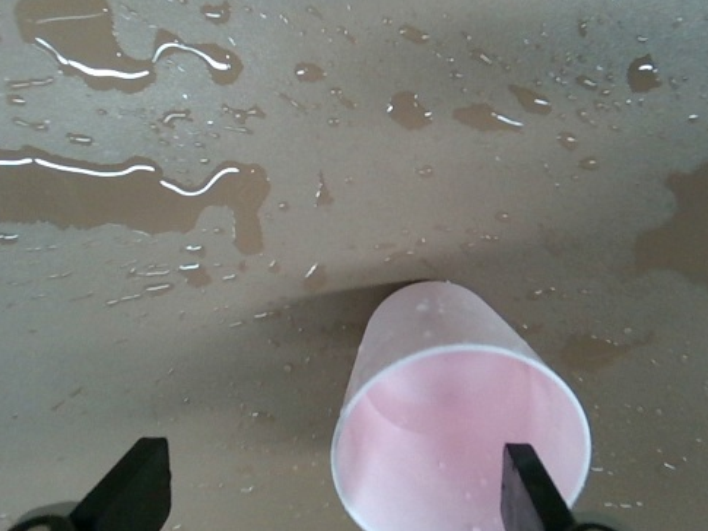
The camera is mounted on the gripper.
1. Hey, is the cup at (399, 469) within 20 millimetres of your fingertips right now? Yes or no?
no
